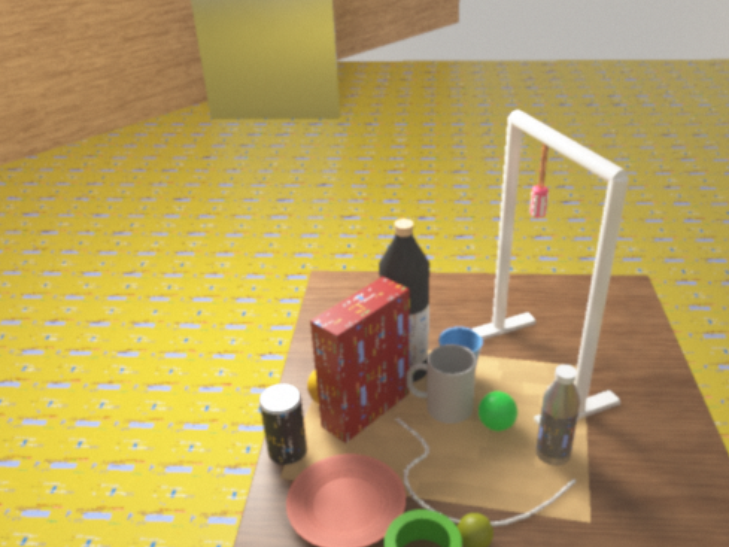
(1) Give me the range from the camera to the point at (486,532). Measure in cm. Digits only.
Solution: 95.8
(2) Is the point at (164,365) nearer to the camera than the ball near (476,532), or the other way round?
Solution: ball near (476,532)
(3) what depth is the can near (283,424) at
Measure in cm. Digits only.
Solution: 108.4
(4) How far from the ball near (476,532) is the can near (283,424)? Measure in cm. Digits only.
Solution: 33.3
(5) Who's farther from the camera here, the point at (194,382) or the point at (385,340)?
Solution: point at (194,382)
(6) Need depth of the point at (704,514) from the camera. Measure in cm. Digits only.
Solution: 101.6
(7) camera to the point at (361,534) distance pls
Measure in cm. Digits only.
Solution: 100.4
